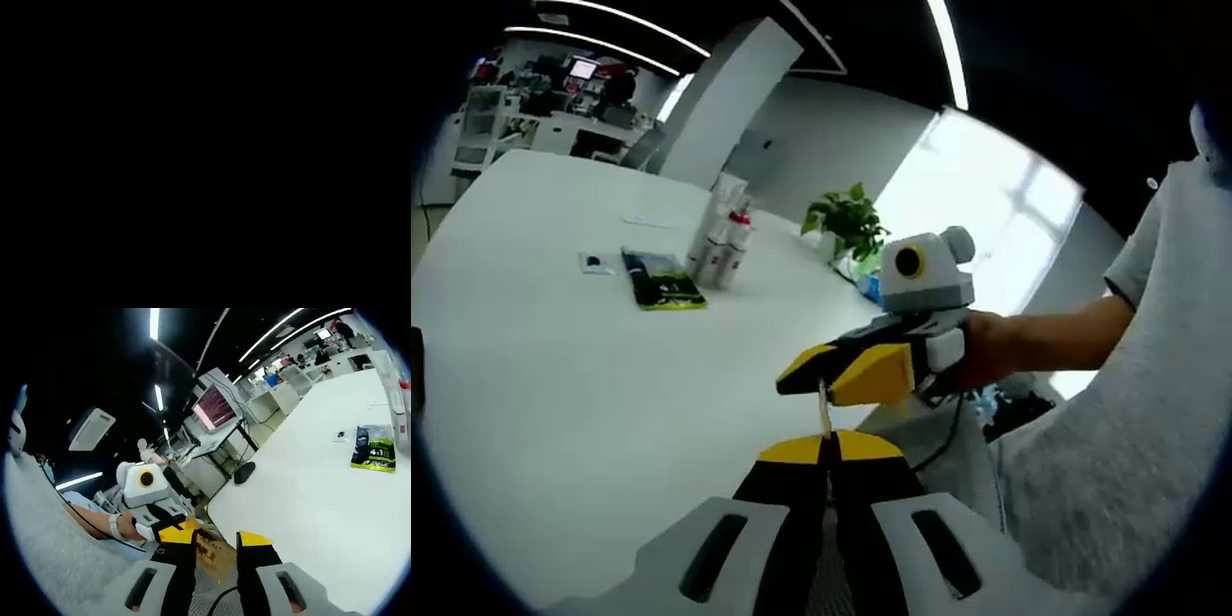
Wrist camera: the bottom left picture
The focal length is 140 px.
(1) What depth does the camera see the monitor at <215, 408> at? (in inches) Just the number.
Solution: 28.0
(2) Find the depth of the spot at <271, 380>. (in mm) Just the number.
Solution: 2258
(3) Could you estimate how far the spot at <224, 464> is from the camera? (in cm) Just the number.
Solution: 276.3
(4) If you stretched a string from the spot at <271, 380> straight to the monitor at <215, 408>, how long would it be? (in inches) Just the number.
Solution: 97.7
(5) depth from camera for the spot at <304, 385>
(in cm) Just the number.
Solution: 127.5
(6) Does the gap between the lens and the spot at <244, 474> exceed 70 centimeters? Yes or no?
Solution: no
